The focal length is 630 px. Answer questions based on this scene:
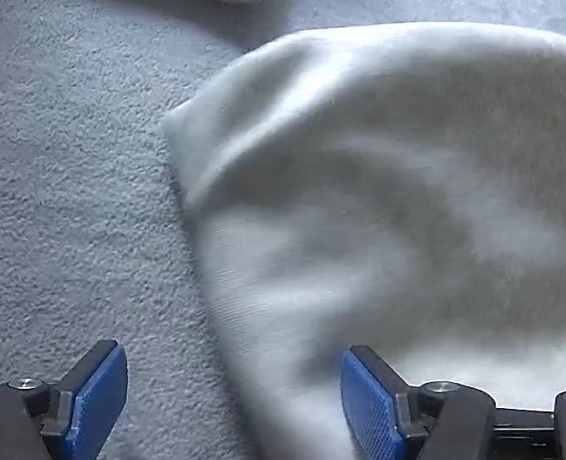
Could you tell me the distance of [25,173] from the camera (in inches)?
7.56

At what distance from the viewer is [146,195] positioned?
211mm

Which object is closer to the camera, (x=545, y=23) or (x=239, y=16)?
(x=239, y=16)

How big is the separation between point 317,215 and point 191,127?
58 millimetres

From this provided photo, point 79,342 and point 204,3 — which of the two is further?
point 204,3

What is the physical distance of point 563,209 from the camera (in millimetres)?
207

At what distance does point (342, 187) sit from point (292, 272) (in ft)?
0.097

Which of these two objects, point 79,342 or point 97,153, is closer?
point 79,342

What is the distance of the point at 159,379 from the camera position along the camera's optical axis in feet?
0.587

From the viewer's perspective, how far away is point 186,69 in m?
0.251

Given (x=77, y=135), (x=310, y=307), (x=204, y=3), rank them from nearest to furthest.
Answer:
1. (x=310, y=307)
2. (x=77, y=135)
3. (x=204, y=3)

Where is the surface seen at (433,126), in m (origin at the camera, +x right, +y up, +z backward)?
(0.048, 0.032, -0.194)

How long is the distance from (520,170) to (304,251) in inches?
3.31

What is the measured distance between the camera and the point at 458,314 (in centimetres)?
18.5

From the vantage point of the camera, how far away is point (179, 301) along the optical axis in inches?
7.70

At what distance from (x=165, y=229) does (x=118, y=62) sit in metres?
0.074

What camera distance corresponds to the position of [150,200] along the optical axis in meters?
0.211

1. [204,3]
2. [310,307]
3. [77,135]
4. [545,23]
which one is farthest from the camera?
[545,23]

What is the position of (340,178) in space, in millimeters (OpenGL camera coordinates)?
(17, 15, -185)

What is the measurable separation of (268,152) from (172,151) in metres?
0.052

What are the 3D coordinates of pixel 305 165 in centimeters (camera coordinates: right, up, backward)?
(0.6, 1.9, -18.3)

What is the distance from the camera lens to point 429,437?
9.0cm

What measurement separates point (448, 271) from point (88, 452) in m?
0.122
